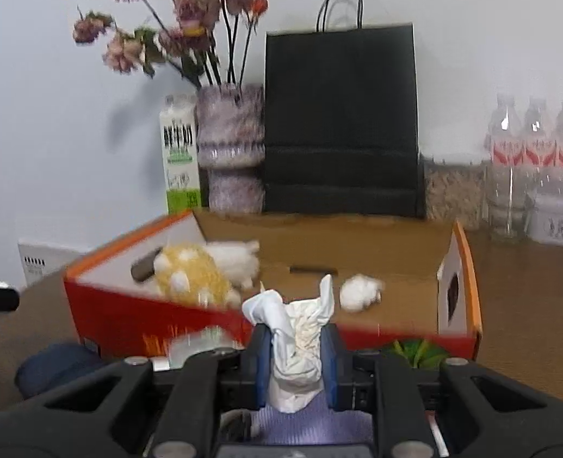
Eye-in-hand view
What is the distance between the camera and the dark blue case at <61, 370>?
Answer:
about 25.4 centimetres
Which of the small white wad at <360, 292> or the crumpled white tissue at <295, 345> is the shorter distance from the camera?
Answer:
the crumpled white tissue
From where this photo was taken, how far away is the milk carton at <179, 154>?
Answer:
about 77.7 centimetres
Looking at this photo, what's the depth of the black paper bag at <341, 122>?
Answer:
about 64.0 centimetres
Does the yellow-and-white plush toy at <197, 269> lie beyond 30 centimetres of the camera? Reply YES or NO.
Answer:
YES
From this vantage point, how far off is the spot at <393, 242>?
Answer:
about 44.9 centimetres
